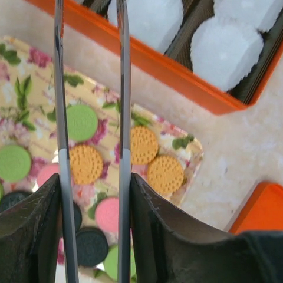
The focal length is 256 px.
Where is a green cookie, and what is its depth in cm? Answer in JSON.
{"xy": [81, 122], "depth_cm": 31.1}
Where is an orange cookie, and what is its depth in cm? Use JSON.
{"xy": [85, 164], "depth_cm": 30.6}
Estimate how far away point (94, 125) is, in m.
0.31
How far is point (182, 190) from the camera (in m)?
0.32
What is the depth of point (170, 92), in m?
0.34
